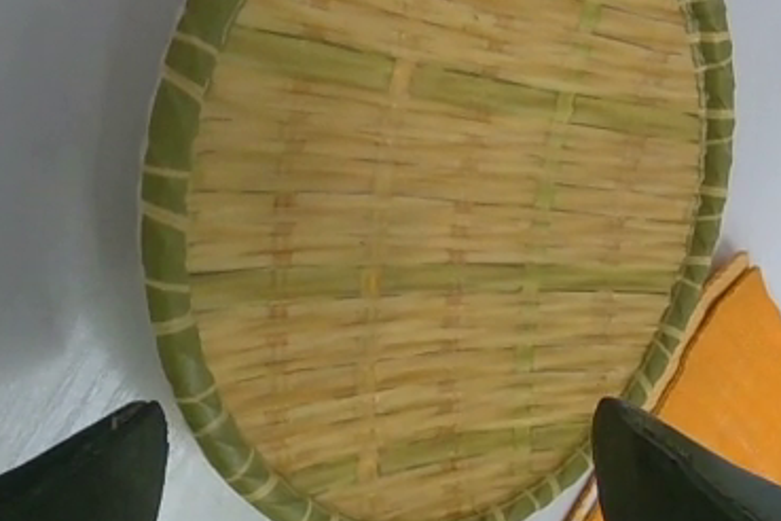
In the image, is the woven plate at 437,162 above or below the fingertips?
above

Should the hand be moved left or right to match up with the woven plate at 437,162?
right

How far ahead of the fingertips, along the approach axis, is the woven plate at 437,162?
7.4 centimeters

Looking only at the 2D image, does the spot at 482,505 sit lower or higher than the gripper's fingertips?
lower

